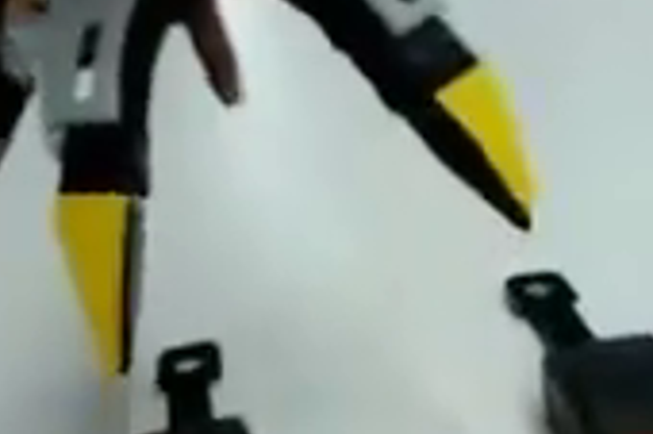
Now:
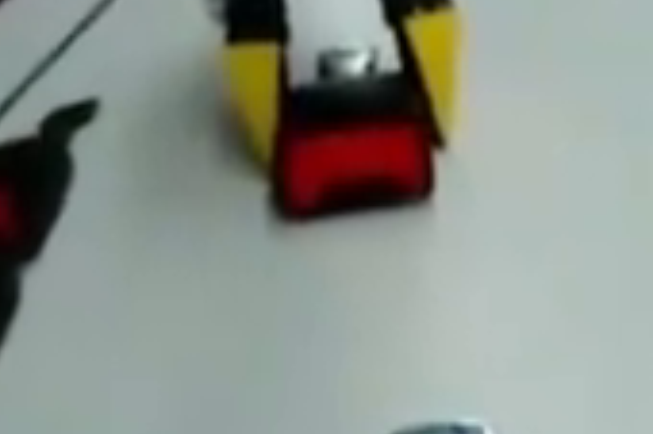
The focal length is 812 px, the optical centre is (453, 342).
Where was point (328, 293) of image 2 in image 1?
out of view
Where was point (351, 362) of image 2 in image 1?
out of view
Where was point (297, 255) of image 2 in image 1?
out of view
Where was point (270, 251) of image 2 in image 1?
out of view
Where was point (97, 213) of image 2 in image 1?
out of view
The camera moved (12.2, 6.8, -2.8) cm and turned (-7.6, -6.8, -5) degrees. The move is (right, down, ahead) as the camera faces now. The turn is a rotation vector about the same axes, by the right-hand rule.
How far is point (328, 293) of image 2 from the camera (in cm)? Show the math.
Same point in image 1: out of view, so can't triangulate
Depth ≈ 22.6 cm
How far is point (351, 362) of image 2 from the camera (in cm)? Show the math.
Same point in image 1: out of view, so can't triangulate
Depth ≈ 20.1 cm
